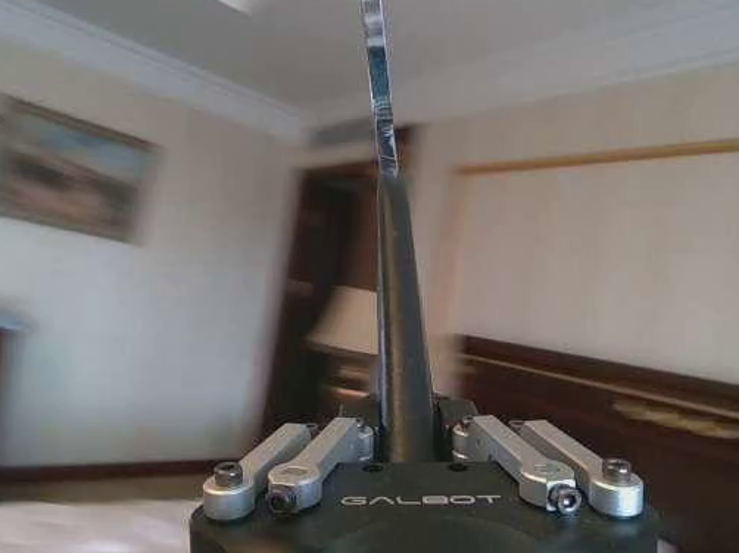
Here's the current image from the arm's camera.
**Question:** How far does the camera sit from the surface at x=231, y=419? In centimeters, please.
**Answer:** Depth: 385.5 centimeters.

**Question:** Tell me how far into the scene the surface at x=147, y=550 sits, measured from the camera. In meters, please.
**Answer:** Estimated at 1.335 meters.

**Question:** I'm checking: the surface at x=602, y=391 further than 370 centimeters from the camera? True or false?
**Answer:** false

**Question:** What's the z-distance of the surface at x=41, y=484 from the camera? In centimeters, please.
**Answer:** 314.9 centimeters, roughly.

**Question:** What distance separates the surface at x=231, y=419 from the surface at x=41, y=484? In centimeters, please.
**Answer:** Estimated: 114.2 centimeters.

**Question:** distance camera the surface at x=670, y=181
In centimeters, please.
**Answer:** It's roughly 203.3 centimeters from the lens.

